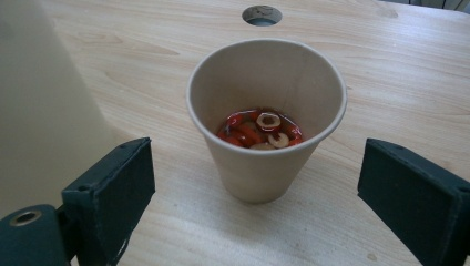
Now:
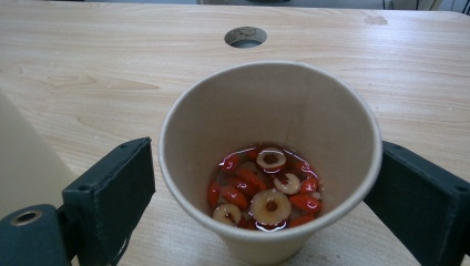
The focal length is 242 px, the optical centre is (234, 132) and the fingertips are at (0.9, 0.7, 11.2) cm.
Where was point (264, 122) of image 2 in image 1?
[266, 90]
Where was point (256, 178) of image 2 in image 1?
[254, 134]
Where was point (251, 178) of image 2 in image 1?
[250, 134]
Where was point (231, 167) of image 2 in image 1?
[235, 123]
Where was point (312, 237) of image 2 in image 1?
[292, 186]
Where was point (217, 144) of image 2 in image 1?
[228, 103]
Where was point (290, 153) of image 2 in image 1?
[285, 118]
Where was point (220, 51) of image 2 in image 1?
[236, 26]
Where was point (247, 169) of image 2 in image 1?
[248, 126]
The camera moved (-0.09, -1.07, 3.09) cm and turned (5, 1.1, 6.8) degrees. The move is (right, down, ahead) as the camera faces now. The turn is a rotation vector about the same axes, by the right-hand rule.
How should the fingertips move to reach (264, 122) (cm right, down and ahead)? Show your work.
In image 1: (266, 90)
Lens distortion: small
Corrected for the turn = (266, 90) rotated by (-5, -1.1, -6.8) degrees = (257, 108)
Disparity in y = 108 - 122 = -14 px
Pixels from centre = 108 - 132 = -24 px
Depth = (focal length * move down - pixels from centre * move ahead) / disparity = (242 * (-1.07) - (-24) * 3.09) / (-14) = (-258.94 - (-74.16)) / (-14) = -184.78 / (-14) = 13.2 cm
Right of the camera = (x - centre x) * depth / focal length = (264 - 234) * 13.2 / 242 = 1.6 cm
Down from the camera = (y - centre y) * depth / focal length = (122 - 132) * 13.2 / 242 = -0.5 cm
From the fingertips = (right, down, depth) - fingertips = (1.6, -0.5, 13.2) - (0.9, 0.7, 11.2) = (0.7, -1.2, 2.0) cm
If I closed now, would that point be between the fingertips? no
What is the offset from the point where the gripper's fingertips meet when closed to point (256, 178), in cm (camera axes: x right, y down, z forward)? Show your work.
In image 1: (254, 134)
Lens distortion: small
Corrected for the turn = (254, 134) rotated by (-5, -1.1, -6.8) degrees = (251, 153)
Disparity in y = 153 - 178 = -25 px
Pixels from centre = 153 - 132 = 21 px
Depth = (focal length * move down - pixels from centre * move ahead) / disparity = (242 * (-1.07) - 21 * 3.09) / (-25) = (-258.94 - 64.89) / (-25) = -323.83 / (-25) = 13.0 cm
Right of the camera = (x - centre x) * depth / focal length = (256 - 234) * 13.0 / 242 = 1.2 cm
Down from the camera = (y - centre y) * depth / focal length = (178 - 132) * 13.0 / 242 = 2.5 cm
From the fingertips = (right, down, depth) - fingertips = (1.2, 2.5, 13.0) - (0.9, 0.7, 11.2) = (0.3, 1.8, 1.8) cm
If I closed now, would that point be between the fingertips? no
